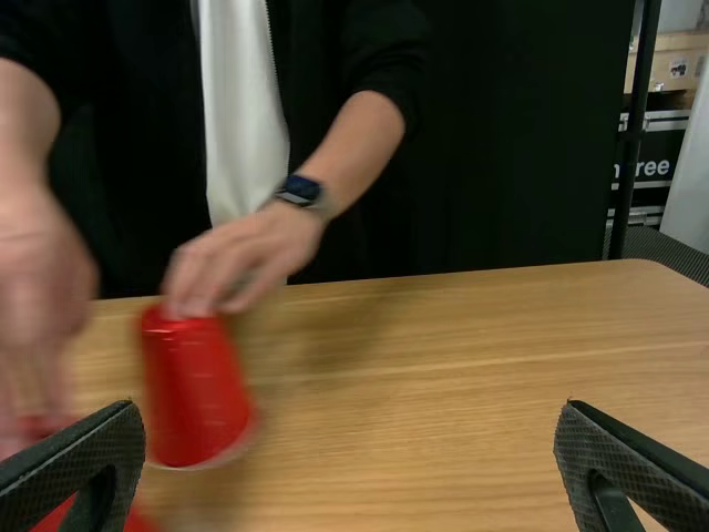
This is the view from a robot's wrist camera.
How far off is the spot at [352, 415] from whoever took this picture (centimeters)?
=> approximately 37.8 cm
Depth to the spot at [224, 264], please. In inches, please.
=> approximately 13.2 in
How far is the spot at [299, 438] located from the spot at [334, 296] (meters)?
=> approximately 0.268 m
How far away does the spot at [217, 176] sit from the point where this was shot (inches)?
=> approximately 23.3 in
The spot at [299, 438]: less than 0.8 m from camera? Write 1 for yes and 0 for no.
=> 1
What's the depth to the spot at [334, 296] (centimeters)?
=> approximately 60.3 cm
